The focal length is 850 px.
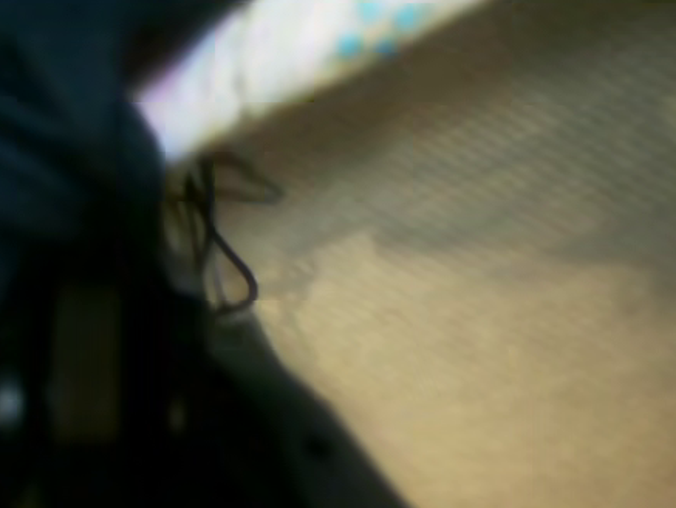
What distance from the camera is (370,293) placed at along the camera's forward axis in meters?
0.883

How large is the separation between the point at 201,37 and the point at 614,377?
851 mm

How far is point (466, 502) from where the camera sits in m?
0.938

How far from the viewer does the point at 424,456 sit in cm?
92.5

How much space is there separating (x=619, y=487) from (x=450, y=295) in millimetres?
264

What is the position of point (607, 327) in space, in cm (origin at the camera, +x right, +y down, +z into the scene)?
(24.3, 7.4, 88.7)

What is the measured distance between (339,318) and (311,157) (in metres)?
0.164

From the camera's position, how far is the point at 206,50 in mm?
107

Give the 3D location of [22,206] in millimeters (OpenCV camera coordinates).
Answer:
(-40, -7, 105)

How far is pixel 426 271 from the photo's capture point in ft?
2.880

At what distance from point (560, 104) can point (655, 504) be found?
410 mm

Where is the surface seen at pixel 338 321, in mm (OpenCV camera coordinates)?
(-4, 70, 890)

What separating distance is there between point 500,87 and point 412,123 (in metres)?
0.078

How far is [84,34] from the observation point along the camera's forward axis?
0.328ft

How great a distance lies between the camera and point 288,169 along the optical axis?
0.856 metres

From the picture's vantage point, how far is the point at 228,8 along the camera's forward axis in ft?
0.348

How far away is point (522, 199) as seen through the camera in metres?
0.861
